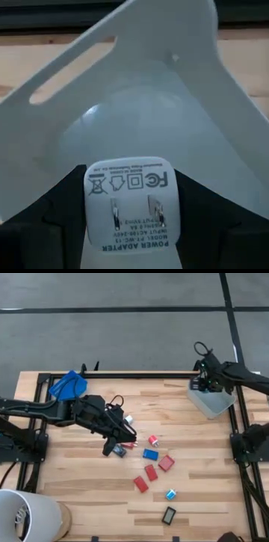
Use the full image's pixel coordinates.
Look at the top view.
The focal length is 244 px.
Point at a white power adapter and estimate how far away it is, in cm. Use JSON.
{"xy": [128, 196], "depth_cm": 8.1}
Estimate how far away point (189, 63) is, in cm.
16.4
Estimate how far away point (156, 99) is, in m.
0.19
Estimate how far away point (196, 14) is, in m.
0.12
